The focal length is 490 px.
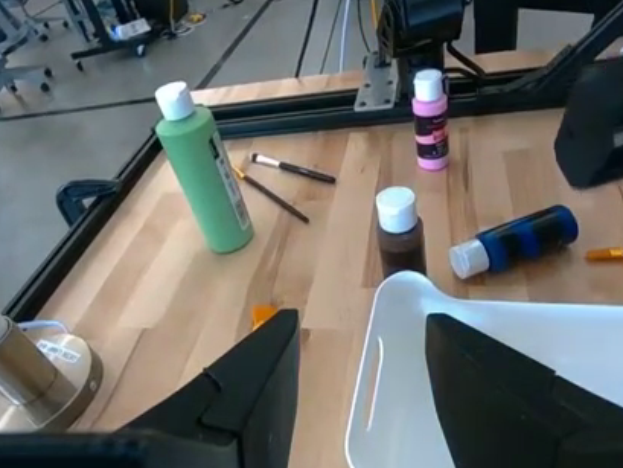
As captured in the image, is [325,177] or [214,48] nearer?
[325,177]

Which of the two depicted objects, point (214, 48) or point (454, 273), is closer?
point (454, 273)

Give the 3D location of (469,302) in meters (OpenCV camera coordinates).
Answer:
(0.100, 0.043, 0.309)

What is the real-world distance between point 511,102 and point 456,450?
562 mm

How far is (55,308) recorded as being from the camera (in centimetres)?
48.2

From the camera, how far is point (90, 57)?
395.9 cm

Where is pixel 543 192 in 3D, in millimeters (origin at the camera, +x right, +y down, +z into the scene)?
(217, -38, 458)

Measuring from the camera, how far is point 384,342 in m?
0.292

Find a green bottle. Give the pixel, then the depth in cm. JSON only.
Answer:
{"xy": [203, 168], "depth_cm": 43.0}

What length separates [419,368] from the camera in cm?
32.3

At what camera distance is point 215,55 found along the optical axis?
135.47 inches

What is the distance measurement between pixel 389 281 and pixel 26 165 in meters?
2.925

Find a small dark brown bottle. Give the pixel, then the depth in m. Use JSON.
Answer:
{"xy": [398, 229], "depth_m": 0.340}

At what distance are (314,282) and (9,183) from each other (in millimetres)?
2696

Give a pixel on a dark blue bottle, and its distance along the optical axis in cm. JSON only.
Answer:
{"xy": [521, 241], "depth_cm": 38.0}

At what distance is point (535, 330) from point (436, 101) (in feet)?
0.842

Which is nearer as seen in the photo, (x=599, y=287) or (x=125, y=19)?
(x=599, y=287)

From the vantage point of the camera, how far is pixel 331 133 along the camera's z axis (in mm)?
631

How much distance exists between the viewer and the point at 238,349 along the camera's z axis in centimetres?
8.5

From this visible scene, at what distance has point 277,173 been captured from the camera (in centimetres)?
58.4

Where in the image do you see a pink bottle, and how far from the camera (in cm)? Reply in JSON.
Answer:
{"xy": [430, 119], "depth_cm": 48.8}
